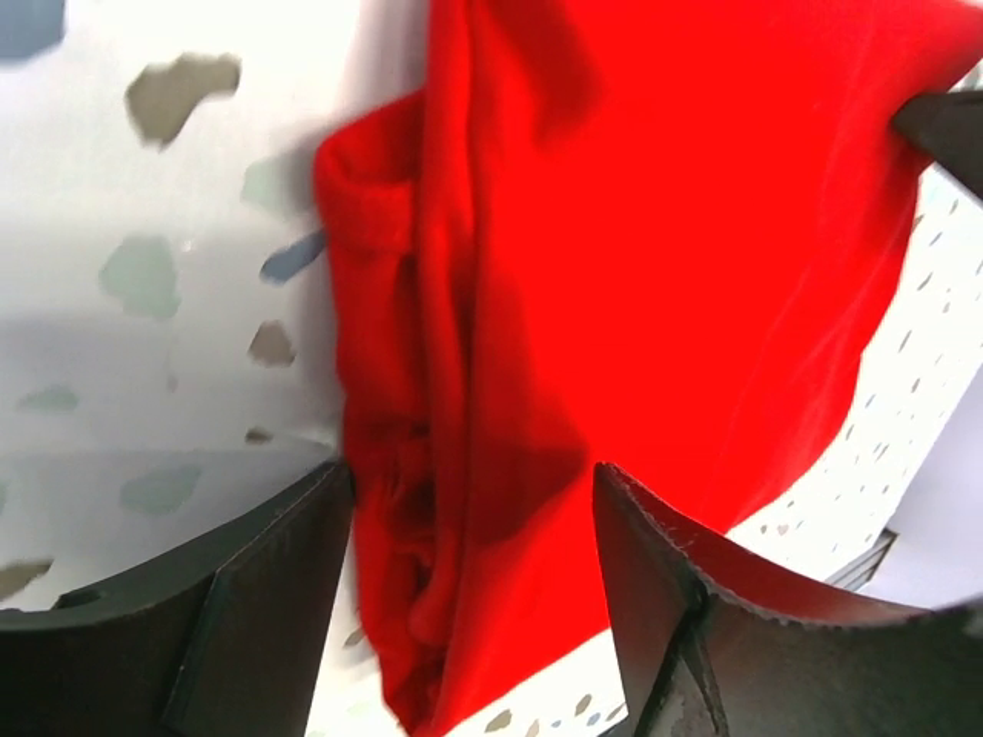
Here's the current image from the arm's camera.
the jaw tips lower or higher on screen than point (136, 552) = higher
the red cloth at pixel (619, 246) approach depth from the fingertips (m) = 0.040
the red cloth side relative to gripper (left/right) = right
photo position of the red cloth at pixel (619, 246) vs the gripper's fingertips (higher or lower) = higher
